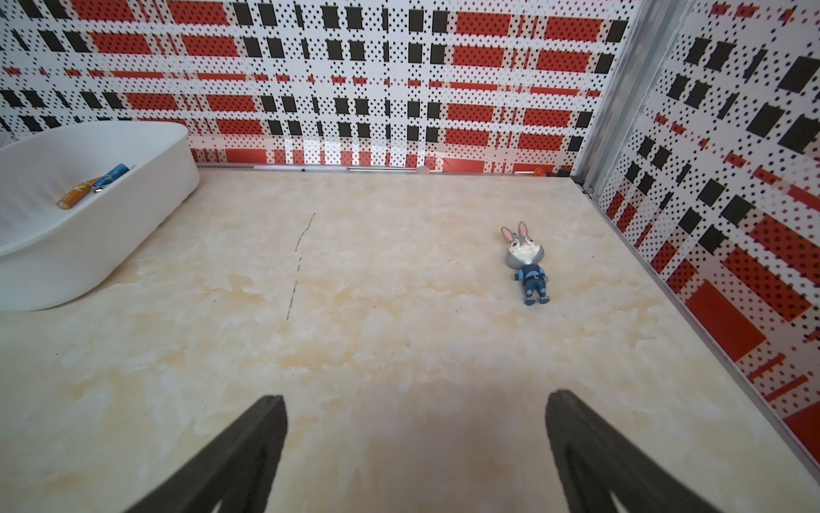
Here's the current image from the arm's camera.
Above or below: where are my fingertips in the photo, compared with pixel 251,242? The fingertips appear below pixel 251,242 in the photo.
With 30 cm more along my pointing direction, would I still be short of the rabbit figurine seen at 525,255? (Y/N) N
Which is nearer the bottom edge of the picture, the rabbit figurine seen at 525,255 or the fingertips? The fingertips are nearer the bottom of the picture than the rabbit figurine seen at 525,255.
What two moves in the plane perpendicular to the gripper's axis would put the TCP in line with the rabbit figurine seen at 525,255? It's 10.4 cm to the right and 3.5 cm down.
